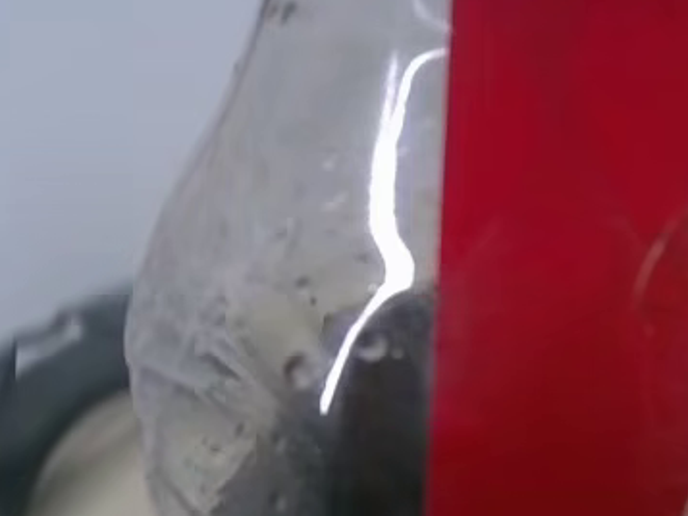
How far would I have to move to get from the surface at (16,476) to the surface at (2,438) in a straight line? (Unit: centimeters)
Around 2.2 centimeters, point to point.
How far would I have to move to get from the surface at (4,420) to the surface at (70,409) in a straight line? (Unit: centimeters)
Around 3.4 centimeters, point to point.
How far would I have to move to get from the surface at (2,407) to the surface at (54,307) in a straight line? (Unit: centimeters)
Around 11.8 centimeters, point to point.
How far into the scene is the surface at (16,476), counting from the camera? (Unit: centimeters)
37.9 centimeters.
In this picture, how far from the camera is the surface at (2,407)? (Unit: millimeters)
Estimated at 382 millimeters.
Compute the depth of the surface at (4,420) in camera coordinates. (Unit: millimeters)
The depth is 379 millimeters.
